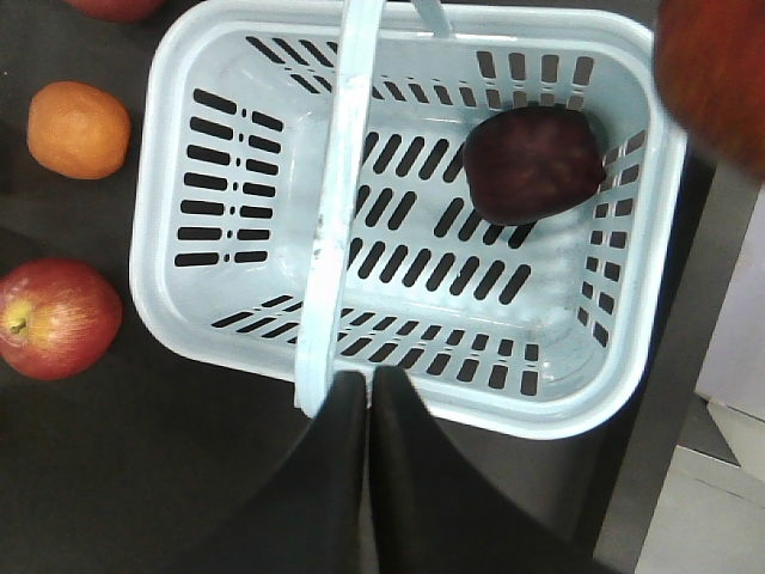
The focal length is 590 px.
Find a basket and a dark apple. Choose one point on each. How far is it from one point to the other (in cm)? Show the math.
Basket: pixel (516, 328), depth ≈ 41.3 cm
Dark apple: pixel (60, 307), depth ≈ 44.0 cm
Offset across the image ≈ 32.9 cm
Depth offset = 44.0 − 41.3 = 2.7 cm
Total distance = √(offset across the image² + depth offset²) = √(32.9² + 2.7²) = 33.0 cm
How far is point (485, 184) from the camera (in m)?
0.356
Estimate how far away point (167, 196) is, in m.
0.338
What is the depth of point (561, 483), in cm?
41.8
